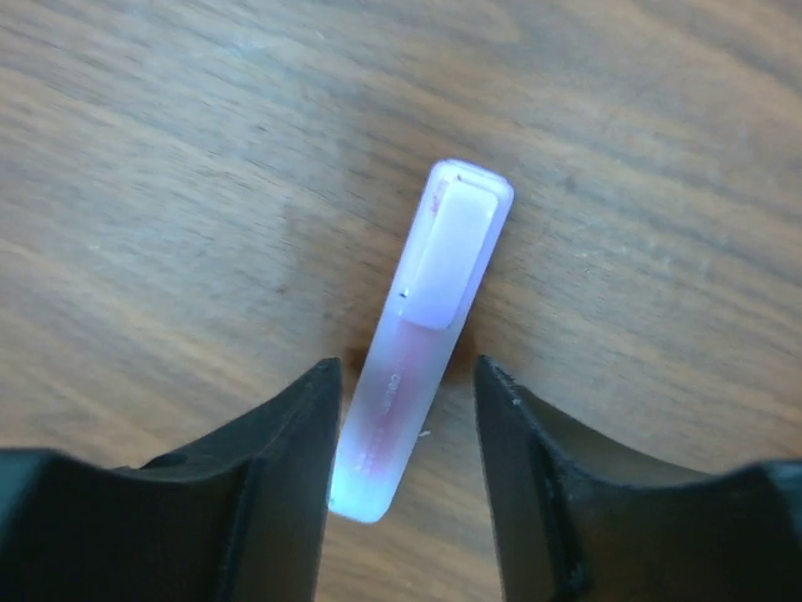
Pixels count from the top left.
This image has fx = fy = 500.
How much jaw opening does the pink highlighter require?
2.3 centimeters.
